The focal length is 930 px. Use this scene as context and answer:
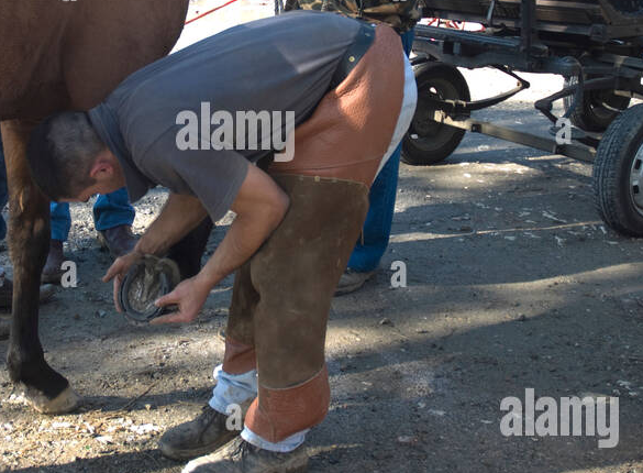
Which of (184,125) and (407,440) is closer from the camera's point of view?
(184,125)

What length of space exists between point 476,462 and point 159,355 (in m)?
1.29

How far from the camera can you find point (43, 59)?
2.72 meters

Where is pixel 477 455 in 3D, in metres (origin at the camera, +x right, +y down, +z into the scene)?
(0.50, 0.70, 3.10)

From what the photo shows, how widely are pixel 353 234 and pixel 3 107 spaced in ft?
3.67

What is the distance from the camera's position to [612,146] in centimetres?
478

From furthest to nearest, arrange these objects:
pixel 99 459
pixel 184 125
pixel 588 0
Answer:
pixel 588 0 → pixel 99 459 → pixel 184 125

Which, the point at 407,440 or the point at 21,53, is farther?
the point at 407,440

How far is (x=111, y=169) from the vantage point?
7.93ft

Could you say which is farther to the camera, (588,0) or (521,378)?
(588,0)

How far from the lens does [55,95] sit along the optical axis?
112 inches

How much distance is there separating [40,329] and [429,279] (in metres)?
1.84

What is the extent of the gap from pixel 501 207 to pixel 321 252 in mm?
3135

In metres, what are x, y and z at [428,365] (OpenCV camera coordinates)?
(0.41, 0.50, 3.68)

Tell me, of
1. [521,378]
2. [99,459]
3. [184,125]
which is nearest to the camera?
[184,125]

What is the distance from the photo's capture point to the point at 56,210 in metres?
4.22

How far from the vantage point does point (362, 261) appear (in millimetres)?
4414

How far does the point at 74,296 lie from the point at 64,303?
80mm

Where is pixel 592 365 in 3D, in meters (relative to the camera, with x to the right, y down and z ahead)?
(1.04, 0.50, 3.75)

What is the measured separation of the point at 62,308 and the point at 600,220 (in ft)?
10.1

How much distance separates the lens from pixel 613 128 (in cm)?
483

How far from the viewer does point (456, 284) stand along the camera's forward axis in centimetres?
448

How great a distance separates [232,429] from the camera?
3044 mm
